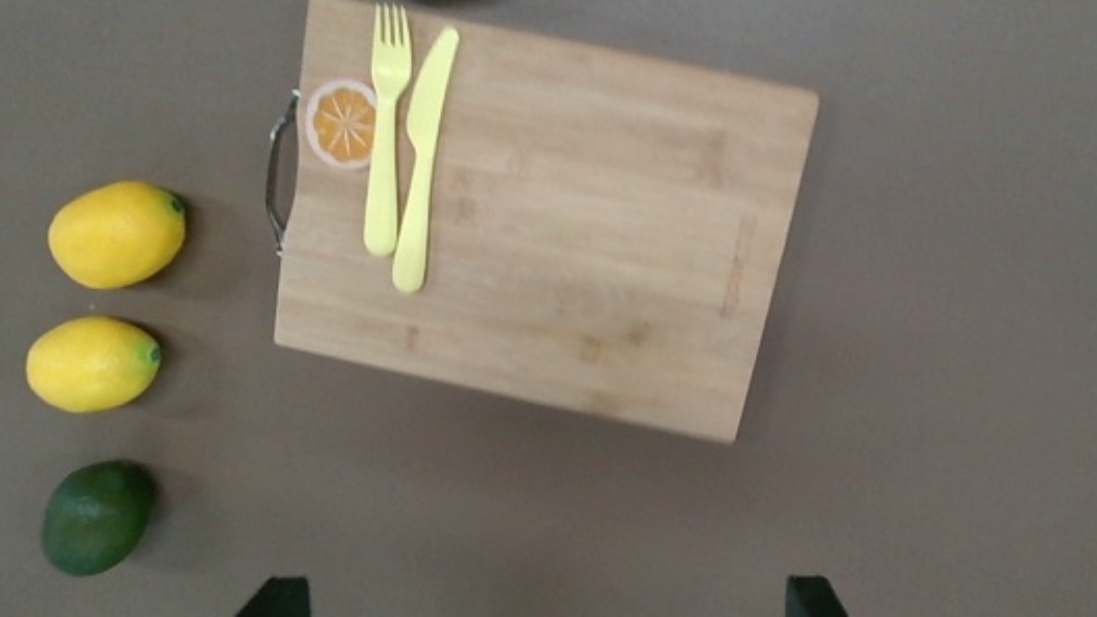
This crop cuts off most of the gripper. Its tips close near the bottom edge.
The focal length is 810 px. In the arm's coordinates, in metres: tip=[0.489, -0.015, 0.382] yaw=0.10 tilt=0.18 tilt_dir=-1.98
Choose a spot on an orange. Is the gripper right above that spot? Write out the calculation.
Orange: pixel (341, 104)
Going straight down, the gripper lands at: (634, 246)
Error right in the picture ≈ -0.186 m
Error up in the picture ≈ 0.093 m
Picture right, in the arm's axes = (cos(yaw), sin(yaw)) = (cos(0.10), sin(0.10)) = (0.995, 0.100)
Picture up, in the arm's axes = (-sin(yaw), cos(yaw)) = (-0.100, 0.995)
Move = error right × picture right + error up × picture up = -0.186 × (0.995, 0.100) + 0.093 × (-0.100, 0.995) = (-0.194, 0.074) m
Target = tip + move = (0.489, -0.015) + (-0.194, 0.074) = (0.295, 0.059) m
Distance to move = √((-0.194)² + 0.074²) = 0.208 m
Lined up (within 0.02 m)? 0.208 ≥ 0.02, so no
